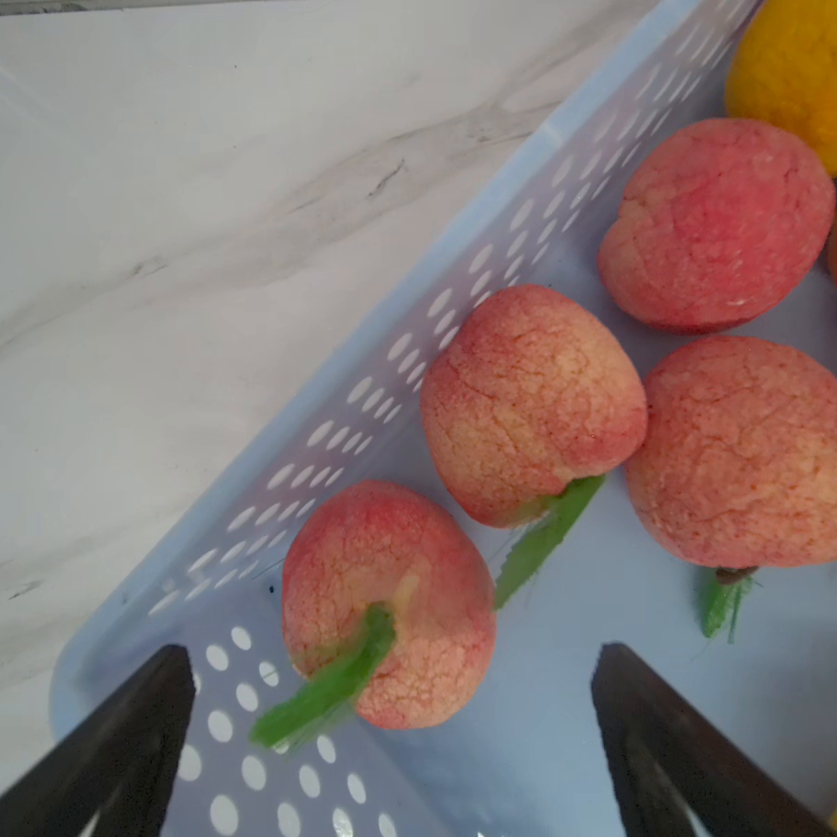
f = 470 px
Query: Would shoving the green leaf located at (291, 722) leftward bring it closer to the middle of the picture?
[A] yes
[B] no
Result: B
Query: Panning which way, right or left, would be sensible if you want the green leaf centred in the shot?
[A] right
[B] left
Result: B
